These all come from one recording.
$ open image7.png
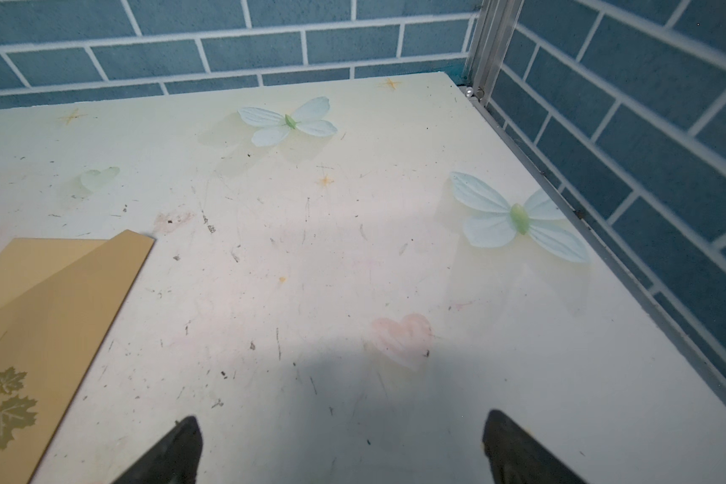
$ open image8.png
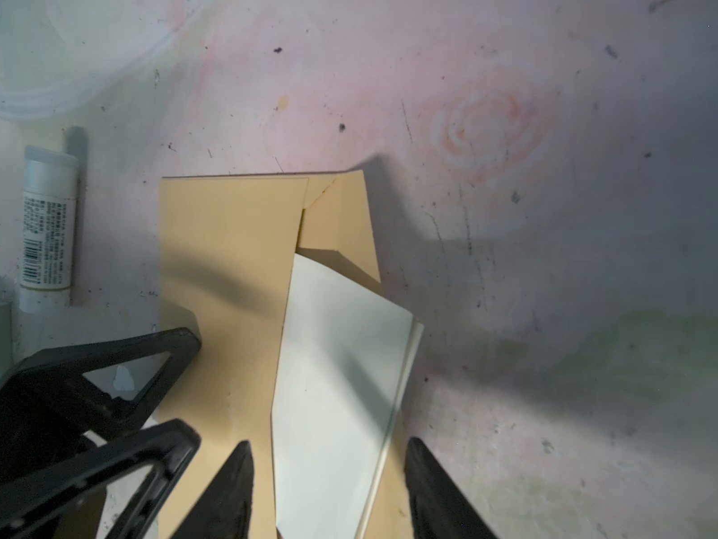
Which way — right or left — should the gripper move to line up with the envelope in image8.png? left
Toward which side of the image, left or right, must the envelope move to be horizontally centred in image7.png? right
